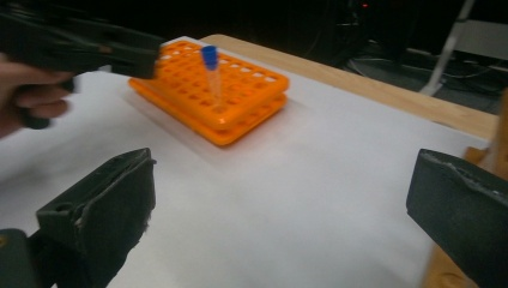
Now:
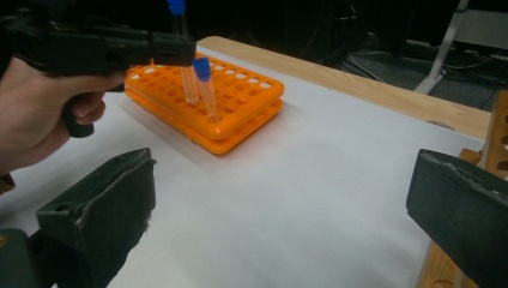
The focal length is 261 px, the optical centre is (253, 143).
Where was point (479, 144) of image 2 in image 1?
[483, 143]
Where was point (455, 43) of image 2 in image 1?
[455, 53]
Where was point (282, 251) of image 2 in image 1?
[285, 242]
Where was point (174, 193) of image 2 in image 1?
[176, 183]
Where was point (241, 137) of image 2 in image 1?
[245, 129]
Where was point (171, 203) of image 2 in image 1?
[173, 192]
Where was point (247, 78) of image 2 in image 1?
[252, 72]
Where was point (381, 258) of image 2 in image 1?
[386, 251]
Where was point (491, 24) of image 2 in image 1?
[491, 35]
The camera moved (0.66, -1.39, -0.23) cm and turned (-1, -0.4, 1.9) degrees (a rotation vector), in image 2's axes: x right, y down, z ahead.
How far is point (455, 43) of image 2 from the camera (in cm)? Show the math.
Same point in image 1: (455, 53)
Lens distortion: small
Without the rotation = (455, 53) rotated by (1, 0.4, -1.9) degrees = (456, 41)
Shift in y = 41 - 43 = -2 px, too small to triangulate
Estimated depth: about 169.6 cm
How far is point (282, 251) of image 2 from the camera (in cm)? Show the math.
Same point in image 1: (285, 242)
Lens distortion: small
Without the rotation = (285, 242) rotated by (1, 0.4, -1.9) degrees = (290, 236)
Shift in y = 236 - 251 = -15 px
Pixels from centre = 236 - 143 = 93 px
Depth = (focal length * move down - pixels from centre * move ahead) / shift = (261 * (-1.39) - 93 * (-0.23)) / (-15) = (-362.79 - (-21.39)) / (-15) = -341.4 / (-15) = 22.8 cm
